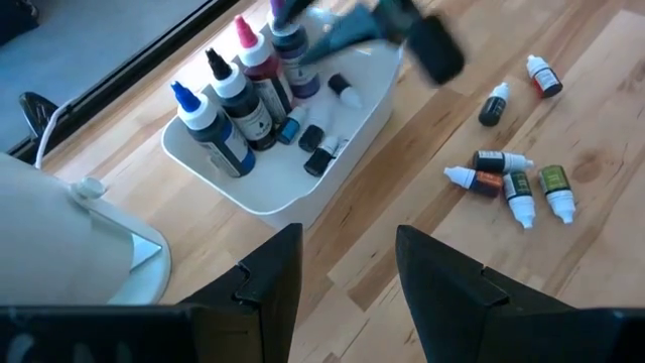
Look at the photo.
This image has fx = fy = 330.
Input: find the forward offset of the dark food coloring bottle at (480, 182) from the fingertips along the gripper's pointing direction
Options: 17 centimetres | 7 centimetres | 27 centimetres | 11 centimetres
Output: 17 centimetres
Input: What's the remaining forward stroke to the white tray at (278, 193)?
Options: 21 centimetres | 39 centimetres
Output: 21 centimetres
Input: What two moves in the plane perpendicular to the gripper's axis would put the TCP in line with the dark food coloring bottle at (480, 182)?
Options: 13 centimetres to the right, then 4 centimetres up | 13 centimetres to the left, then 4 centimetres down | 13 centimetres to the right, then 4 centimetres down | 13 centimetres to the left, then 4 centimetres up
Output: 13 centimetres to the right, then 4 centimetres down
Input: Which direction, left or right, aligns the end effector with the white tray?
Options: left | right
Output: left
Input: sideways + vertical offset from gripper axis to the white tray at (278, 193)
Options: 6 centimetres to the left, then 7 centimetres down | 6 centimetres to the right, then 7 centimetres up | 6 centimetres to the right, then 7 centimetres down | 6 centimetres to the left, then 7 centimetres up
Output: 6 centimetres to the left, then 7 centimetres down
